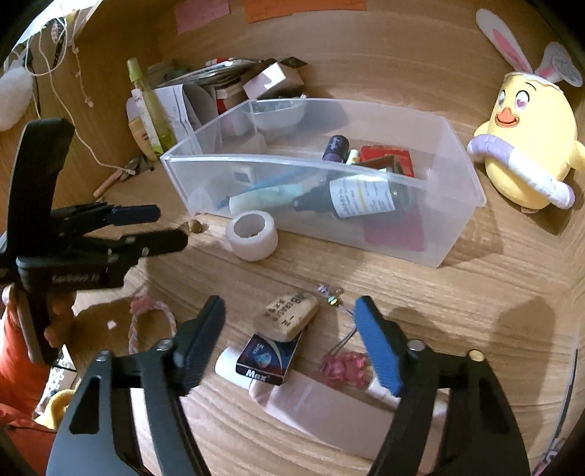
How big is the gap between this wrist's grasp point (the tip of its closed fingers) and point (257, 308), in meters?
0.036

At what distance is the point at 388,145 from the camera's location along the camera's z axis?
23.5 centimetres

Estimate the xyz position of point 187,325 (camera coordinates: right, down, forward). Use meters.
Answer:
(-0.040, 0.033, 0.080)

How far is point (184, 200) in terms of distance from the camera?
0.720 feet

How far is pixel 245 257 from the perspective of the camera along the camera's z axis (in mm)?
178

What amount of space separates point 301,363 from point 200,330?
0.246 ft

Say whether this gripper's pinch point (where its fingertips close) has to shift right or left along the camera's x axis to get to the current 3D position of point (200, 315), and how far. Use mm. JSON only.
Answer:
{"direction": "left", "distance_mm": 38}

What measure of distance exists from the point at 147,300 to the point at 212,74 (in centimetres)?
29.4

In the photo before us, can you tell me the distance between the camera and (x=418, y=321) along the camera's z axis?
128 millimetres

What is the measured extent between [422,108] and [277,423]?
0.416m

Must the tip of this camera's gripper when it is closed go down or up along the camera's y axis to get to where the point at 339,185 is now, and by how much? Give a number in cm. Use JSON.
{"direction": "up", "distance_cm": 7.2}

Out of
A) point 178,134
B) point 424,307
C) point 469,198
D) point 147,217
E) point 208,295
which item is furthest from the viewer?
point 178,134

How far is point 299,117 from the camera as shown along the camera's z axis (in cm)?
25.9

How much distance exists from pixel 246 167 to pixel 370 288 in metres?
0.123

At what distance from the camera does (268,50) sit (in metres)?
0.289

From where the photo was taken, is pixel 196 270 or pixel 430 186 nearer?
pixel 430 186

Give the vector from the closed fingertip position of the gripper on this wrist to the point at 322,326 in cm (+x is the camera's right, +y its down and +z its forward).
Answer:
(2.2, 1.8, 1.1)

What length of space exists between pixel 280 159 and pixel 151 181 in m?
0.299

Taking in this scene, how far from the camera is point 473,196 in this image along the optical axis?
95 millimetres

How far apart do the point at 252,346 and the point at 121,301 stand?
15.5 centimetres

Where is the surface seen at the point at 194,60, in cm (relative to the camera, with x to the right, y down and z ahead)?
(-20.4, -39.9, 34.0)

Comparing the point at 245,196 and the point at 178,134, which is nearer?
the point at 245,196

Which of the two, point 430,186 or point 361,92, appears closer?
point 430,186

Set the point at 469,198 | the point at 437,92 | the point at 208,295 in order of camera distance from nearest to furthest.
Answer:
the point at 469,198 < the point at 208,295 < the point at 437,92

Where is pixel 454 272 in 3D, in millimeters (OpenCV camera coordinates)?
(135, 23, 145)

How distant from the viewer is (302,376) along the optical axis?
0.107m

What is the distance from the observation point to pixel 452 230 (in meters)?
0.119
